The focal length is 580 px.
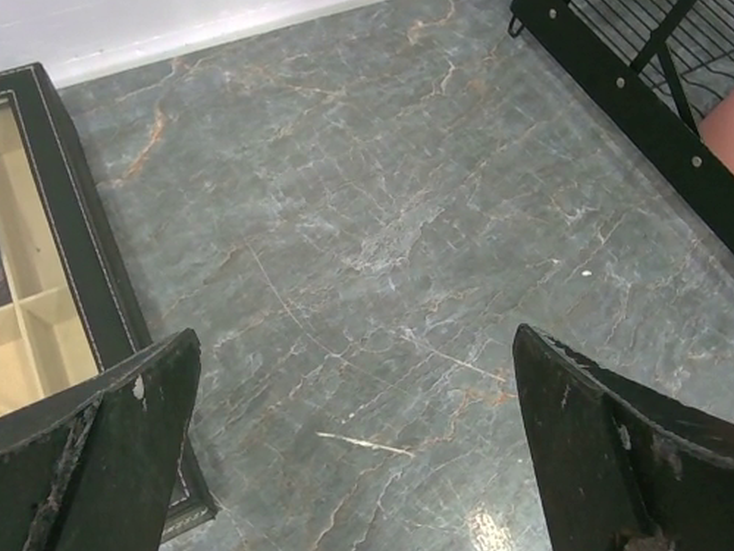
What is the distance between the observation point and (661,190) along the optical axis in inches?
20.73

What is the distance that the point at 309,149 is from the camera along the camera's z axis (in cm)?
50.2

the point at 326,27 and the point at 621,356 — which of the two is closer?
the point at 621,356

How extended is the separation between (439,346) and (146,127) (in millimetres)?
311

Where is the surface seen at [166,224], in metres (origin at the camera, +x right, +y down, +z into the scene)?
(-0.159, -0.041, 0.454)

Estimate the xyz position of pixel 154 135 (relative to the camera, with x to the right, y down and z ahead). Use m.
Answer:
(-0.182, -0.120, 0.490)

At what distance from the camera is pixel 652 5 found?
639 mm

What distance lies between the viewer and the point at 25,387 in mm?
379

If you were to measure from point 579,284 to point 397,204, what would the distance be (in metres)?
0.163

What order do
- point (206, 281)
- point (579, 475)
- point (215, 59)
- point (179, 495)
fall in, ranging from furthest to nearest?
point (215, 59), point (206, 281), point (179, 495), point (579, 475)

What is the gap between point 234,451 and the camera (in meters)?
0.386

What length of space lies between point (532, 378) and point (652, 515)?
0.182ft

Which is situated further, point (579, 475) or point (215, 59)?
point (215, 59)

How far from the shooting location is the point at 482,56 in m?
0.577

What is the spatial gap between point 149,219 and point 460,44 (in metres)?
0.351

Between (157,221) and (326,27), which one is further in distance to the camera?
(326,27)

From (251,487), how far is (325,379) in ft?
0.285

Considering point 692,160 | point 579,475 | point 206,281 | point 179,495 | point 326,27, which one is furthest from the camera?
point 326,27

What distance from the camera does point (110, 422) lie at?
0.320 feet

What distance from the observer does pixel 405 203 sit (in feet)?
1.602

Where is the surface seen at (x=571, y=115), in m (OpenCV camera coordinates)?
(0.198, -0.155, 0.555)

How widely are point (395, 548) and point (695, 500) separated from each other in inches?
13.31

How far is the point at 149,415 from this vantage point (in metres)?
0.114
